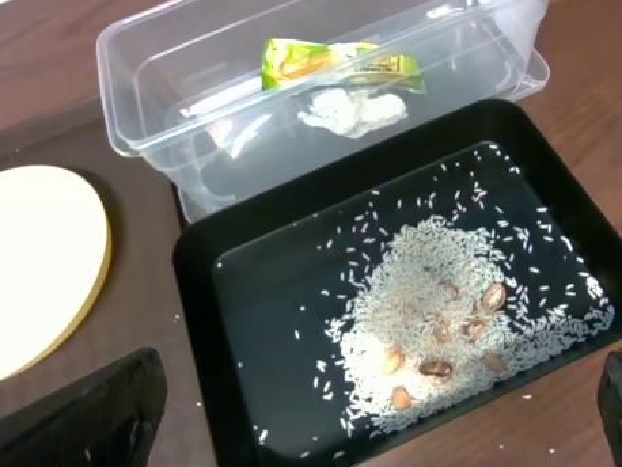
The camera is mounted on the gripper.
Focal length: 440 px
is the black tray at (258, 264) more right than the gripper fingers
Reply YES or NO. NO
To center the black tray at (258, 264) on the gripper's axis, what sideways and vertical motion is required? left by 0.089 m, then down by 0.090 m
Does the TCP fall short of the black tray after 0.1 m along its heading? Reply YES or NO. YES
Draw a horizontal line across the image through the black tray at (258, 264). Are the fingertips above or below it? below
